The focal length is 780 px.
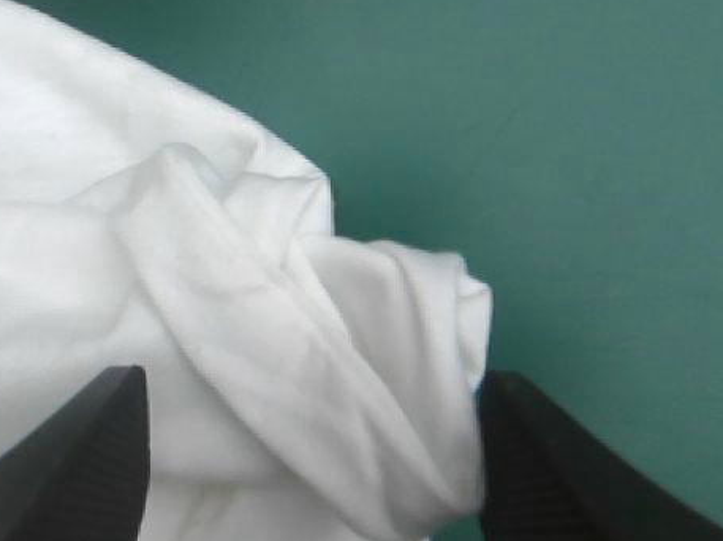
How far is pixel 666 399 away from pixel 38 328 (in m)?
0.132

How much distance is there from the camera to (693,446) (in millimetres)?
181

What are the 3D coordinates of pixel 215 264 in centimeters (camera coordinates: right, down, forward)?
(-2.4, -0.1, 12.9)

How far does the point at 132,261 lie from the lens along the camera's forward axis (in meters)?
0.133

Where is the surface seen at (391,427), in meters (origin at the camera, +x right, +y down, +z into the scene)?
(0.004, 0.024, 0.122)

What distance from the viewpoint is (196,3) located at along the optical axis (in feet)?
0.572

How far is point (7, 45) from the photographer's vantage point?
174mm

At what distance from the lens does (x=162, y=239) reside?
0.132 meters

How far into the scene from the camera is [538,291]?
0.587 ft

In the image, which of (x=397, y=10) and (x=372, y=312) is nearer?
(x=372, y=312)

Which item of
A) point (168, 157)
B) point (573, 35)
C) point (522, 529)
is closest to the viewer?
point (522, 529)

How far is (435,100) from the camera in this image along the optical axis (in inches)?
6.89

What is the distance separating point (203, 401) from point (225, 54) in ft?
0.270

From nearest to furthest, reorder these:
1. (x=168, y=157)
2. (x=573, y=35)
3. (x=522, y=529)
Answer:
1. (x=522, y=529)
2. (x=168, y=157)
3. (x=573, y=35)

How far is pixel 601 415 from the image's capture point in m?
0.181

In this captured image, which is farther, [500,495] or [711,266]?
[711,266]

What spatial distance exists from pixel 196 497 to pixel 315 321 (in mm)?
53

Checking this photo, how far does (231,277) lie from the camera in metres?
0.129

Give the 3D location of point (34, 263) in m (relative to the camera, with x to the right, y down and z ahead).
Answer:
(-0.062, -0.001, 0.144)

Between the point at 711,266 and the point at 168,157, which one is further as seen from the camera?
the point at 711,266

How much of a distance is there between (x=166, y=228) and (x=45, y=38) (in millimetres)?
75

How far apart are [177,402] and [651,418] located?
0.105m

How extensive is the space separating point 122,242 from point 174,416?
0.032 metres
